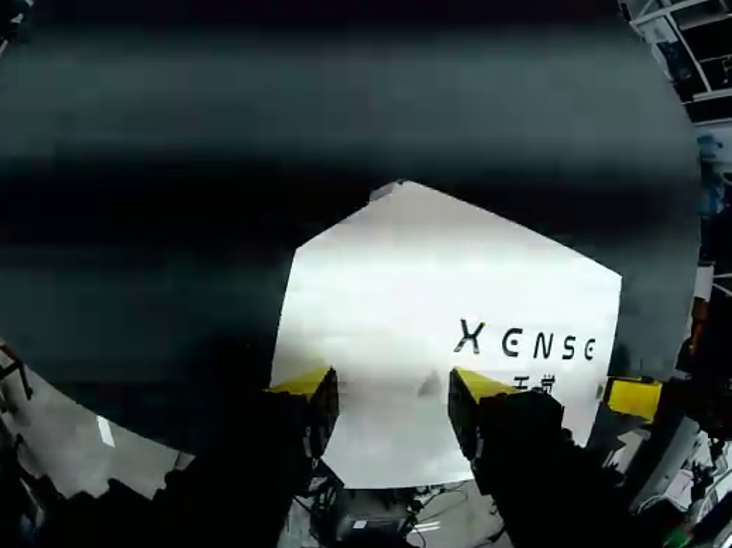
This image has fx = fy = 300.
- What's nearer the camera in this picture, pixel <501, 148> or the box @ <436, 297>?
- The box @ <436, 297>
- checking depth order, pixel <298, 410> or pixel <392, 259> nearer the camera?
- Pixel <298, 410>
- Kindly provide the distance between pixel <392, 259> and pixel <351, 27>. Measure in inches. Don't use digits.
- Six inches
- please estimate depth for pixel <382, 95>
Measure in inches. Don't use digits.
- Six inches
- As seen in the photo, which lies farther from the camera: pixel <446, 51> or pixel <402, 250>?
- Pixel <446, 51>
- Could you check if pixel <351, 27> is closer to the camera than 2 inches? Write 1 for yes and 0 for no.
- 0
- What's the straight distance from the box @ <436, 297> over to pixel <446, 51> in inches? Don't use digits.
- Seven inches
